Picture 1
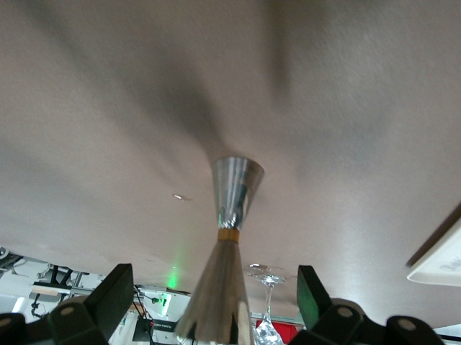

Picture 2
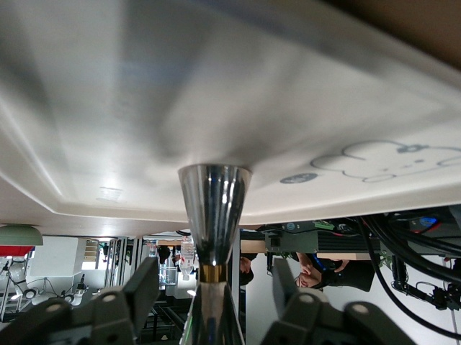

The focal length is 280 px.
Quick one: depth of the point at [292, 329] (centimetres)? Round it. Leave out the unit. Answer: 9
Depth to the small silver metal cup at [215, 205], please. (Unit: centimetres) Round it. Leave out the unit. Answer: 14
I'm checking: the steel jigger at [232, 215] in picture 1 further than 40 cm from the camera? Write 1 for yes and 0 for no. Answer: 0
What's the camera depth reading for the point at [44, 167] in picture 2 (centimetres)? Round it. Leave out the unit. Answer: 15
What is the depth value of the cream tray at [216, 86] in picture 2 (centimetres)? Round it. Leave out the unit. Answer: 7
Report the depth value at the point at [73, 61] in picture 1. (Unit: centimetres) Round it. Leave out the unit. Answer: 14
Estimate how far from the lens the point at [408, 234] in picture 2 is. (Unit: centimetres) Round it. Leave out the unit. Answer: 26
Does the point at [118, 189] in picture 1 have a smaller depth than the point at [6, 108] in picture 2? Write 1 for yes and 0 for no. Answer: 0
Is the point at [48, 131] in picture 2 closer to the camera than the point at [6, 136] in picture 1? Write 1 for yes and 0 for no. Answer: 1
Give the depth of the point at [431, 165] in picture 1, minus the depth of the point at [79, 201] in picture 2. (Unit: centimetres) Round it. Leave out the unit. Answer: -9
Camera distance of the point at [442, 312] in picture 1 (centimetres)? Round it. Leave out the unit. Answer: 69
